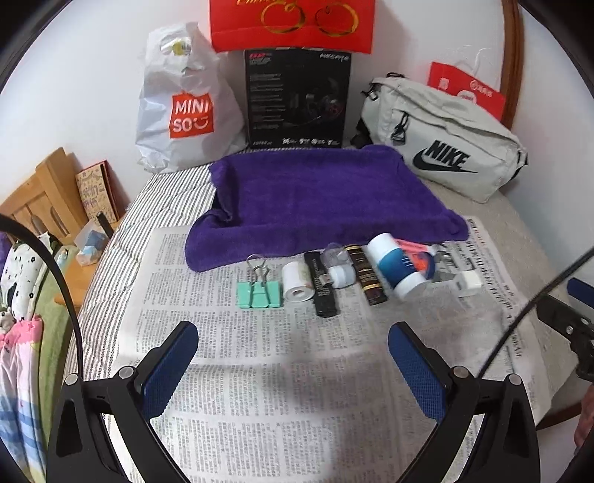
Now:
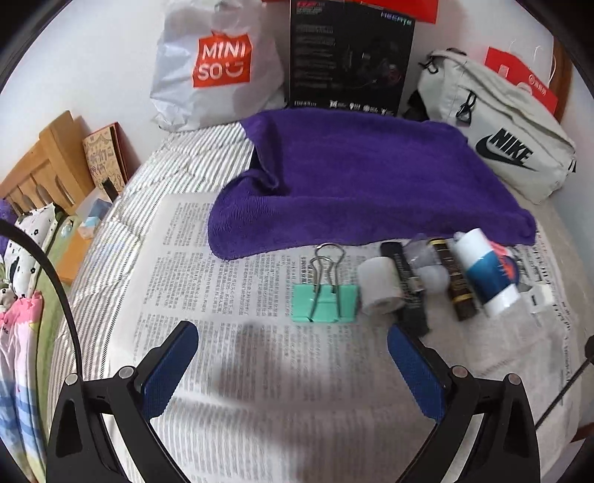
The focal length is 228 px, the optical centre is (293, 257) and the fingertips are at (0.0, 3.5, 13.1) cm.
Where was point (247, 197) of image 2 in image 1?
[210, 229]
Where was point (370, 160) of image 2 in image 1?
[311, 189]
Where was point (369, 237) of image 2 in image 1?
[295, 250]
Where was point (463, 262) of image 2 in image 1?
[373, 260]
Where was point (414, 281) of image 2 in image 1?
[323, 276]
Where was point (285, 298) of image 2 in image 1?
[235, 294]
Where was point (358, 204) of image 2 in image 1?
[284, 229]
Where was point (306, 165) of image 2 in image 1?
[257, 199]
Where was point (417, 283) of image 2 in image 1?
[325, 277]
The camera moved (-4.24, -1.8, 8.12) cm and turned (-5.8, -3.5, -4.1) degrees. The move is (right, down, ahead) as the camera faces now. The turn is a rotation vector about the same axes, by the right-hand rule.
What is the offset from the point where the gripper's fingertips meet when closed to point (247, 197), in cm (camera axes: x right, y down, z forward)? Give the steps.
In image 1: (210, 229)
Lens distortion: too large to triangulate
Depth ~ 16.1 cm
Right of the camera ~ -3.3 cm
Down from the camera ~ -4.4 cm
Offset = (right, down, depth) - fingertips = (-3.3, -4.4, 16.1) - (0.0, 3.5, 13.1) = (-3.3, -7.9, 3.0) cm
Would the fingertips close on that exact spot? no
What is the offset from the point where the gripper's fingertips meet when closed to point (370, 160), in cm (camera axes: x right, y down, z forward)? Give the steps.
In image 1: (311, 189)
Lens distortion: too large to triangulate
Depth ~ 25.3 cm
Right of the camera ~ 9.6 cm
Down from the camera ~ -12.1 cm
Offset = (right, down, depth) - fingertips = (9.6, -12.1, 25.3) - (0.0, 3.5, 13.1) = (9.6, -15.6, 12.2) cm
Would the fingertips close on that exact spot? no
